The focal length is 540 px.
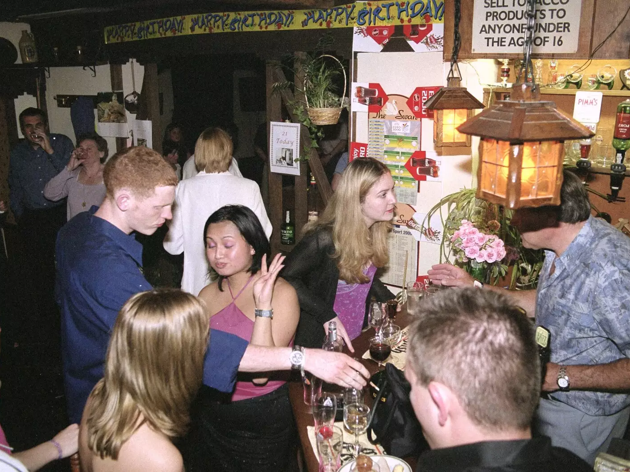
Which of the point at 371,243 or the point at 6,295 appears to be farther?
the point at 6,295

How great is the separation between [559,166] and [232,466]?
2.05 meters

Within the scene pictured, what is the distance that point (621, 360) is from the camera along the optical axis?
2.31 m

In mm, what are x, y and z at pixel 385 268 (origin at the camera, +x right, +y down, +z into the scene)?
(593, 272, 4540)

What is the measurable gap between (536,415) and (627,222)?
6.43 feet

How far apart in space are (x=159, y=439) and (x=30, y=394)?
3337 millimetres

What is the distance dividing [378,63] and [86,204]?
2875 millimetres

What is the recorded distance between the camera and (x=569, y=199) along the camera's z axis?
246 cm

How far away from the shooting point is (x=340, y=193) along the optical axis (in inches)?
133

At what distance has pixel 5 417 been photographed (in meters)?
4.11

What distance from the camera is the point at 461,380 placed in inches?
55.4

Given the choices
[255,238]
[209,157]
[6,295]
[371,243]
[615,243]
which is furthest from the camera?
[6,295]

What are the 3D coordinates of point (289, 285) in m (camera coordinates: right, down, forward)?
(-0.13, 0.26, 2.83)

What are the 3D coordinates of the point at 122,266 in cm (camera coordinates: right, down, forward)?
(-86, 13, 238)

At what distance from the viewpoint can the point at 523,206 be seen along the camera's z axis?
6.37 feet

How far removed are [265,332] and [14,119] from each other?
651 centimetres

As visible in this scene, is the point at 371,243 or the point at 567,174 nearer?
the point at 567,174

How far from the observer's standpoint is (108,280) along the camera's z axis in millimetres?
2329

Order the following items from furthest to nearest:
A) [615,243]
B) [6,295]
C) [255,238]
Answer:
1. [6,295]
2. [255,238]
3. [615,243]

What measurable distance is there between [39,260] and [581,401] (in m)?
5.98

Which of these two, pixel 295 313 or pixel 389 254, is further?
pixel 389 254

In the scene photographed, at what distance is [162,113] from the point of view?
7.09 m

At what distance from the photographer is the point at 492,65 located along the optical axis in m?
4.02
